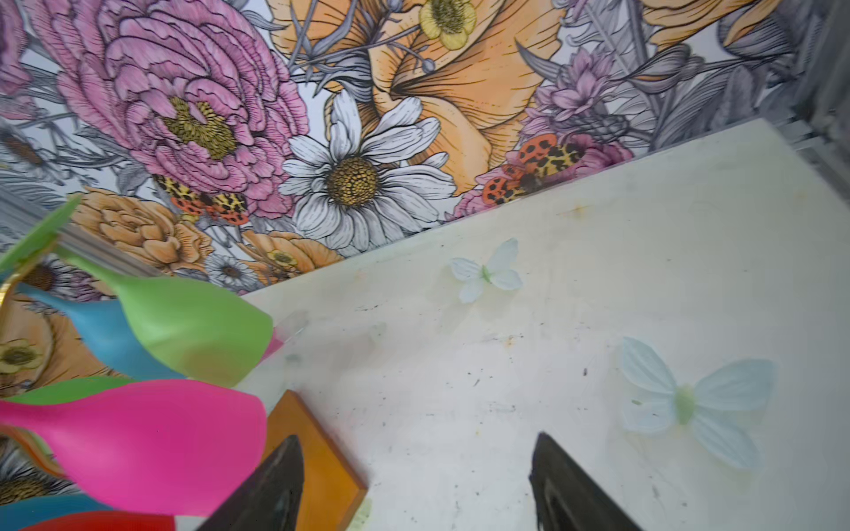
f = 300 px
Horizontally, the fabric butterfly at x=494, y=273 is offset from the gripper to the right.
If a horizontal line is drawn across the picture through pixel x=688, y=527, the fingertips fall above it.
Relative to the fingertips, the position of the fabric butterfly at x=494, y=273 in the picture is higher.
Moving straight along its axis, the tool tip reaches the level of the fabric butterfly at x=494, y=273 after 31.1 centimeters.
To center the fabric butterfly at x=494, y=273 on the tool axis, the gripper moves 10.4 centimeters right and 9.2 centimeters down.
